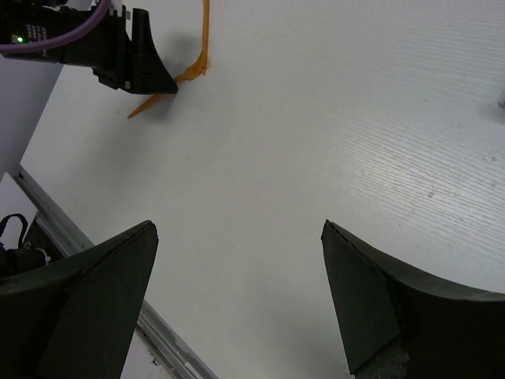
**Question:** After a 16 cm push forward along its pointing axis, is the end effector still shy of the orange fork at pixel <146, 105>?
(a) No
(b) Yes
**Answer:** b

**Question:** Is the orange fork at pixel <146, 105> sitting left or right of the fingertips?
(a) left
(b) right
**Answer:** a

